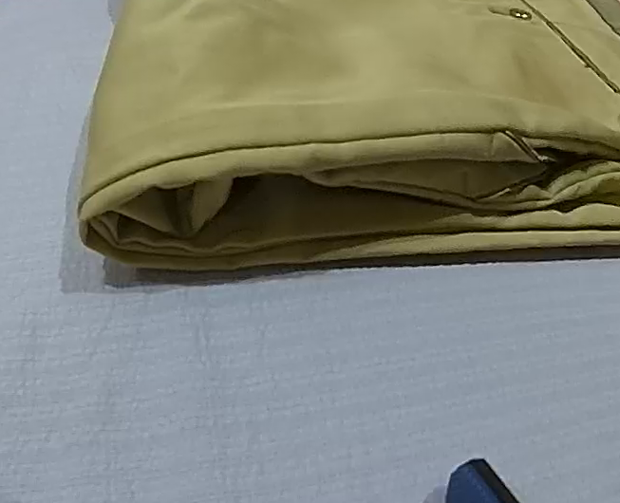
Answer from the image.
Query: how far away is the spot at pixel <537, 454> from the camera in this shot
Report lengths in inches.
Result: It's 5.1in away.
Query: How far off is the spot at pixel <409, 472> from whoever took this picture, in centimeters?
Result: Roughly 12.1cm from the viewpoint.
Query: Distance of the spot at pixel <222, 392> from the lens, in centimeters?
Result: Depth: 12.9cm.
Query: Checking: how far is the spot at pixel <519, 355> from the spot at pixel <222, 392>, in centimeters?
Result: That's roughly 7.9cm.
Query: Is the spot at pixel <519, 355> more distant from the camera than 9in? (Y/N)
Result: N.
